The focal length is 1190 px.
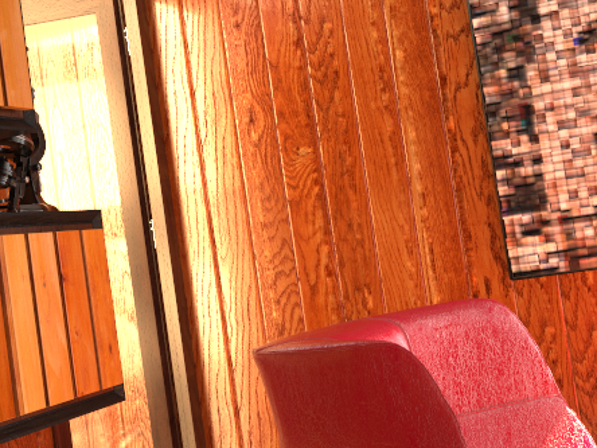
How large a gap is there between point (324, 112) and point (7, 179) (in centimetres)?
116

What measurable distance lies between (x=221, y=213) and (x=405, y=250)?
1.80ft

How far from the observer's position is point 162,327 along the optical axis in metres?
3.42

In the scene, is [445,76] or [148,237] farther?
[148,237]

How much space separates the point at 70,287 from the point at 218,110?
121 centimetres

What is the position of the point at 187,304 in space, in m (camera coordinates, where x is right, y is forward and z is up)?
(-0.31, 3.43, -0.23)

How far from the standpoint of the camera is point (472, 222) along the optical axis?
123 inches

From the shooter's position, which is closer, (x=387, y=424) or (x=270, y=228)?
(x=387, y=424)

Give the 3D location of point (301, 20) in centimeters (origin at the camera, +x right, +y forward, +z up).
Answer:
(1, 329, 56)

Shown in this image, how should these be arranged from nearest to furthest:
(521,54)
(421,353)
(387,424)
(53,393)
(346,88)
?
(387,424)
(421,353)
(53,393)
(521,54)
(346,88)

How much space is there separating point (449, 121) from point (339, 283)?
535 millimetres

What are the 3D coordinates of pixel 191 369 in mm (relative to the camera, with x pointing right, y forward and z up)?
(-299, 3401, -407)

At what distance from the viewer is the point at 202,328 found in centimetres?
341

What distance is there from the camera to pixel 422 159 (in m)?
3.18

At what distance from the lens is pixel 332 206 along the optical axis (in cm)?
327

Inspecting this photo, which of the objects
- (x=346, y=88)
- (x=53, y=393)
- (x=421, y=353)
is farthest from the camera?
(x=346, y=88)

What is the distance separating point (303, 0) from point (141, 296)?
95 cm

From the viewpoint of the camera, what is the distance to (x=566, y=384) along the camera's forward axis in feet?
10.1

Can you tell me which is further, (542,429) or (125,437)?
(125,437)

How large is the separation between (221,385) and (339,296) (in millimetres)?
436

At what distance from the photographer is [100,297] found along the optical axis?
237 cm

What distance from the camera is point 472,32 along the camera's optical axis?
307 cm

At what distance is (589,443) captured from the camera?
1719 mm
